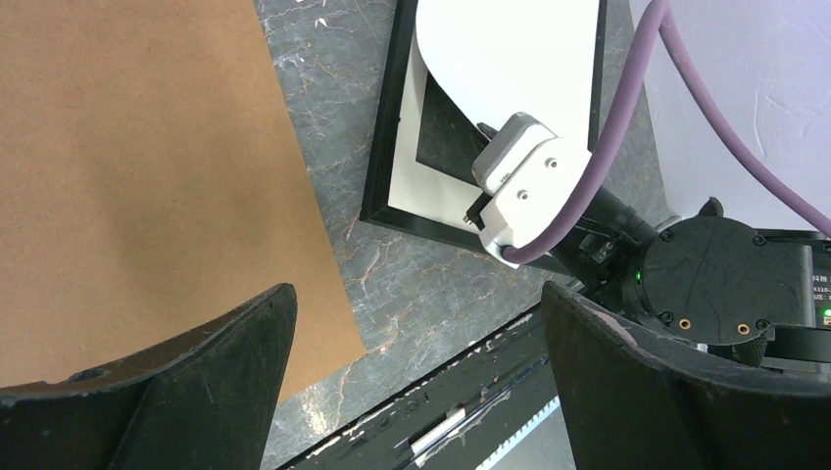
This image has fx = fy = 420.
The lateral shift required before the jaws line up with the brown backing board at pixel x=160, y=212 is 17.1 cm left.
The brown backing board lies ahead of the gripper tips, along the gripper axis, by 10.9 cm.
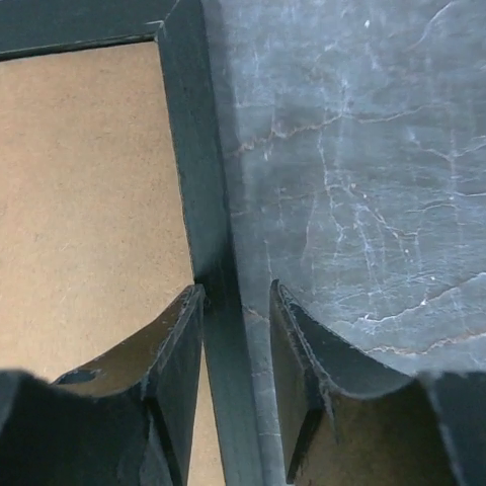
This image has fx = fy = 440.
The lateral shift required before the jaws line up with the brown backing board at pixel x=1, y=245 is 8.7 cm left.
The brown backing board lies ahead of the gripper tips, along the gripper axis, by 2.1 cm.
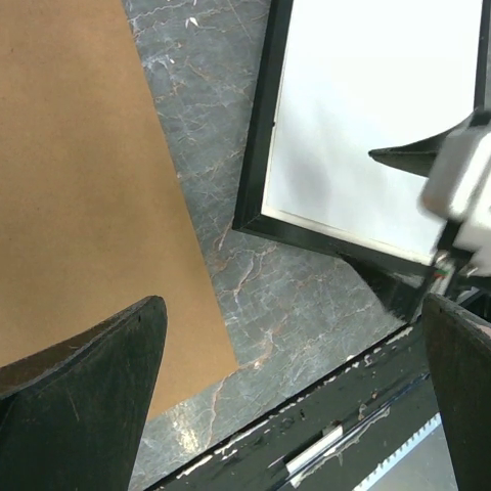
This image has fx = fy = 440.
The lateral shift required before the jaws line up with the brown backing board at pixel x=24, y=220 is 17.0 cm left.
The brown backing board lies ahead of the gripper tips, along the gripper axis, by 11.0 cm.
